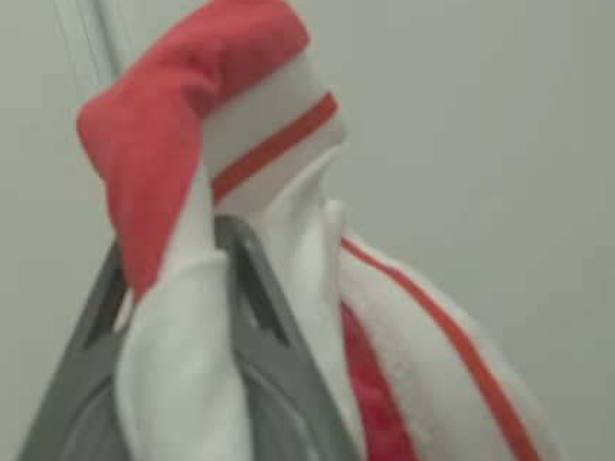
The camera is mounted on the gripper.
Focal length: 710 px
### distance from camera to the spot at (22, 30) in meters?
about 0.523 m

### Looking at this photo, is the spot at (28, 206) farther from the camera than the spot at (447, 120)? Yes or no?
no

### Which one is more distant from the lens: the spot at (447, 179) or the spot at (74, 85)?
the spot at (447, 179)

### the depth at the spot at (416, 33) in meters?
about 0.655 m

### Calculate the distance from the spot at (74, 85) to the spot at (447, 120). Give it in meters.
about 0.328 m

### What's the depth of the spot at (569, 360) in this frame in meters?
about 0.663 m

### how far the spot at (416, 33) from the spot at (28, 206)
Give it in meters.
about 0.380 m

